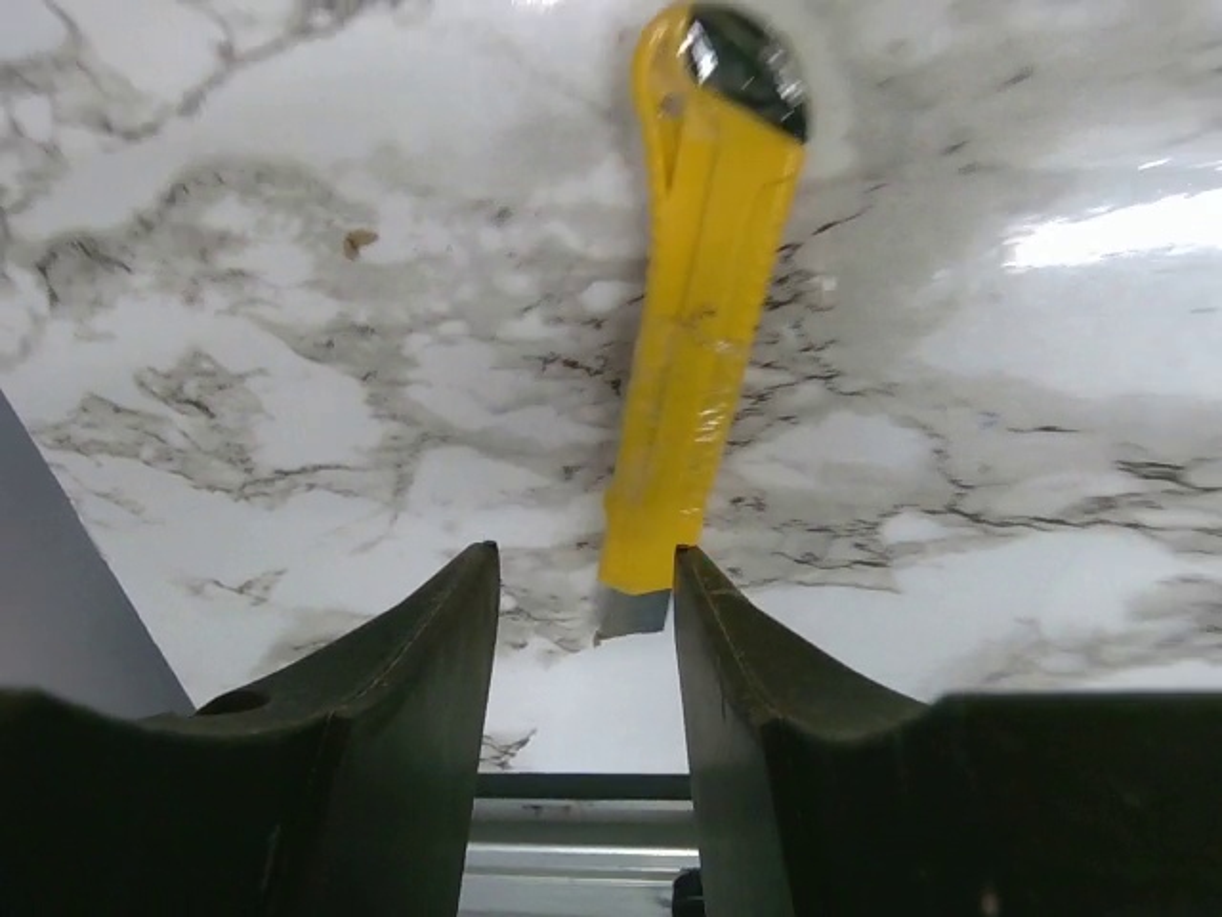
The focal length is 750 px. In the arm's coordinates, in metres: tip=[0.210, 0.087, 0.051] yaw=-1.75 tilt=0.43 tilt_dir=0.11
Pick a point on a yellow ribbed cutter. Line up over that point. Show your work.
Yellow ribbed cutter: at (718, 94)
Going straight down, the gripper lands at: (605, 491)
Offset right in the image: about 0.022 m
Offset up in the image: about 0.084 m
Image right, in the arm's axes = (cos(yaw), sin(yaw)) = (cos(-1.75), sin(-1.75)) = (-0.178, -0.984)
Image up, in the arm's axes = (-sin(yaw), cos(yaw)) = (0.984, -0.178)
Move = offset right * image right + offset up * image up = 0.022 * (-0.178, -0.984) + 0.084 * (0.984, -0.178) = (0.079, -0.037) m
New position = tip + move = (0.210, 0.087) + (0.079, -0.037) = (0.289, 0.050) m
Distance to move = sqrt(0.079^2 + (-0.037)^2) = 0.087 m
Lined up before moving (within 0.02 m)? 0.087 >= 0.02, so no
